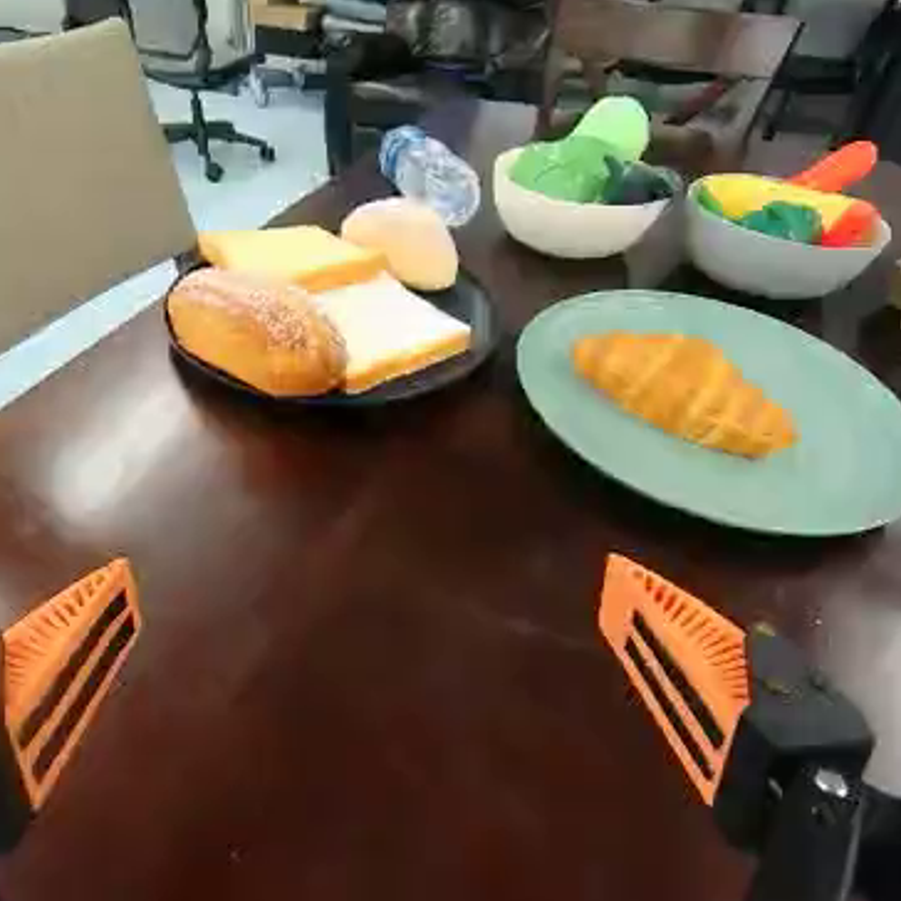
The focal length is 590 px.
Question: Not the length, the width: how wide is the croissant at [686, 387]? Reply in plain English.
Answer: It's about 6.4 cm across.

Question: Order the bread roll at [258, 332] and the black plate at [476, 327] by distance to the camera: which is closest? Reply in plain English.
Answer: Looks like the bread roll.

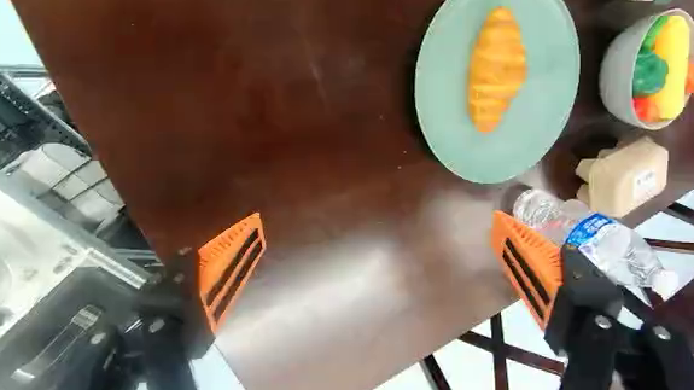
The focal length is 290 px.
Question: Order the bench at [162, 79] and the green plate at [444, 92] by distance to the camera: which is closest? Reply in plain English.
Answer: Looks like the bench.

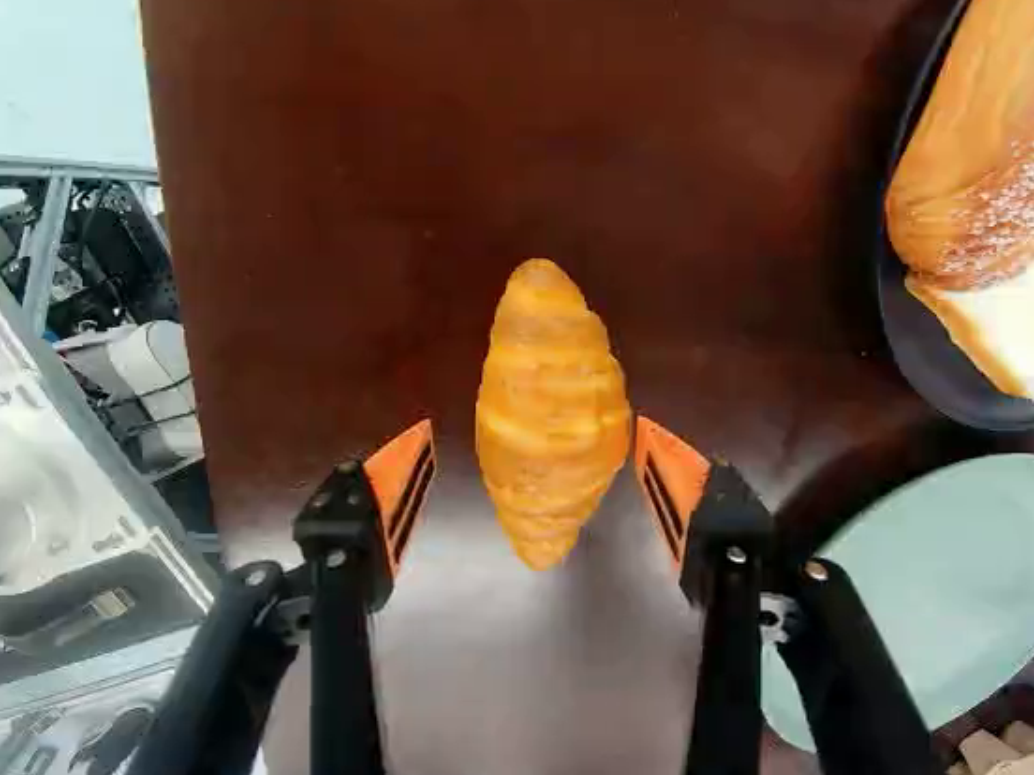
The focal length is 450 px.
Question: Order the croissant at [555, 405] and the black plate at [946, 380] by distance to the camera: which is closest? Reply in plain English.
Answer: Looks like the croissant.

